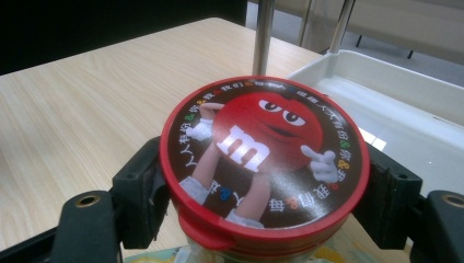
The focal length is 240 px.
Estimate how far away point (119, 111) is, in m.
0.33
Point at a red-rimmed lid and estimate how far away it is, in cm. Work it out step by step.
Location: (265, 158)
Endpoints: (163, 166), (368, 166)
Size in pixels = 368 - 163 = 205 px
Actual size ≈ 6.2 cm
Depth = focal length · actual size / size in pixels = 240 · 6.2 / 205 = 7.3 cm
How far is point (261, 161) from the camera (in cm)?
7.1
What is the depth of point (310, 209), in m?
0.06
